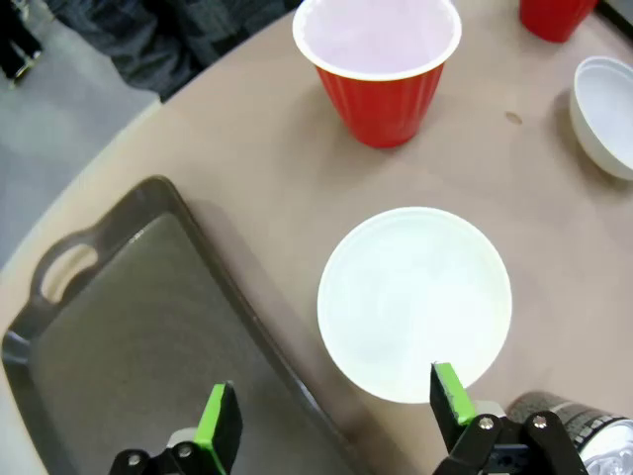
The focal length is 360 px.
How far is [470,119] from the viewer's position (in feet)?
0.906

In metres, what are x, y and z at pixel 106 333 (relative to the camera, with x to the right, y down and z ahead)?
(-0.164, 0.072, 0.253)

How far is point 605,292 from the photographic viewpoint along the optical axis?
0.231 metres

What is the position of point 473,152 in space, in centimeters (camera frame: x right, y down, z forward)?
(13.5, -7.6, 26.8)

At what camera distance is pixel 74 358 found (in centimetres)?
24.8

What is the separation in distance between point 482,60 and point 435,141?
11.7cm

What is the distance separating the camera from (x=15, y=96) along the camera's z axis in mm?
1371

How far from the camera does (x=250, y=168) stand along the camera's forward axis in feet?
0.912

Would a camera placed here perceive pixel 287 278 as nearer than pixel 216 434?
No

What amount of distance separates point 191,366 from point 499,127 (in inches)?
12.56

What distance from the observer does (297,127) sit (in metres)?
0.284

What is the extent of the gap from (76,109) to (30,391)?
4.874ft

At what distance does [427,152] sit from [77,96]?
1.656m

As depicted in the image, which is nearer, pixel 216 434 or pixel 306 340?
pixel 216 434

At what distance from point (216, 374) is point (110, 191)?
0.185 meters

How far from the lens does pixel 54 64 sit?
138.6cm

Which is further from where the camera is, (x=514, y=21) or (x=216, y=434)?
(x=514, y=21)

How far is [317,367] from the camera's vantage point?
23.6 cm

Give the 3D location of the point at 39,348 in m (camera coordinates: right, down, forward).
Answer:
(-0.248, 0.095, 0.254)

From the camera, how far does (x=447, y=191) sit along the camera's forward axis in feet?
0.859

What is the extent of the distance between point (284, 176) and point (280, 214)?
3.1cm
